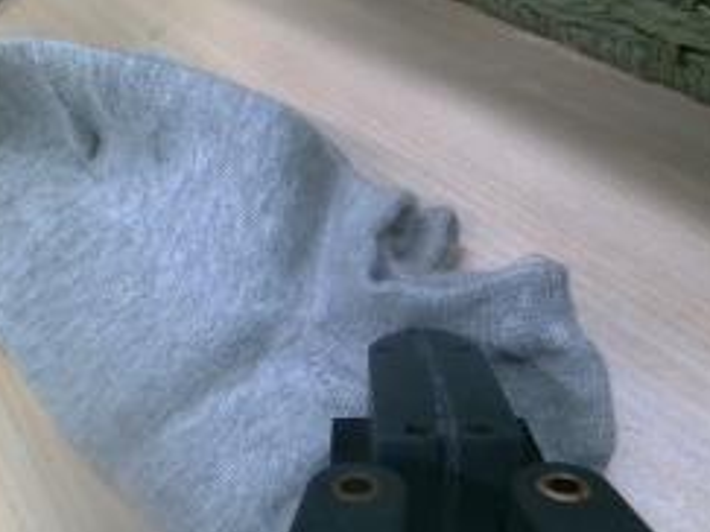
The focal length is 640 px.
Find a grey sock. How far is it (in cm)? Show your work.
Location: (182, 264)
Endpoints: (132, 500), (333, 151)
Size in pixels = √((333 − 132)² + (500 − 151)²) = 403 px
Physical size ≈ 7.8 cm
Depth = focal length × physical size / size in pixels = 640 × 7.8 / 403 = 12.4 cm
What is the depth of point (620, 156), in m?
0.129
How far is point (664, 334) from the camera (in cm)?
11.2
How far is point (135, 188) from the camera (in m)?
0.136
